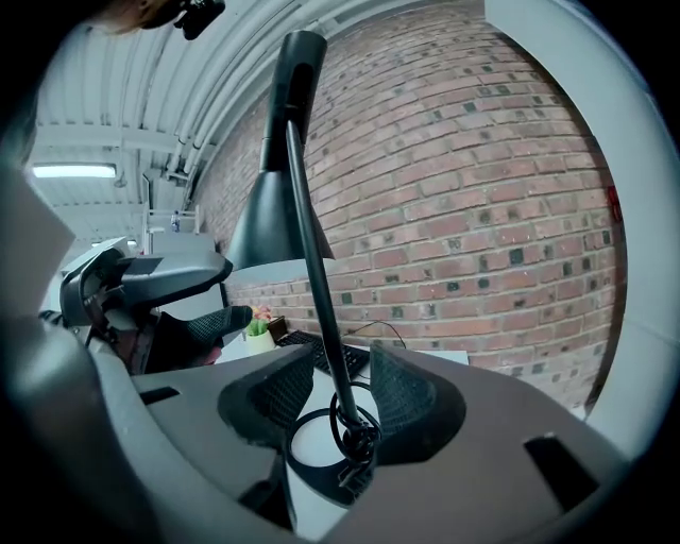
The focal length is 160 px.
Prompt: From this vantage point, how far off is the thin stem near x=310, y=266? In m, please. Format: JSON
Response: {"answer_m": 0.11}

Prompt: Checking: how far is the surface at x=296, y=173 from the surface at x=432, y=332? In m, please. Format: JSON
Response: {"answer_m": 0.50}

Prompt: The surface at x=371, y=319 — depth? In m, please. Format: JSON
Response: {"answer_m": 0.52}

Prompt: Estimate how far from the lens the surface at x=432, y=332 is. In m, please. Format: JSON
Response: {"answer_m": 0.42}

Prompt: Does the surface at x=478, y=211 fall at a range of less than 0.15 m from the camera? Format: JSON
Response: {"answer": false}

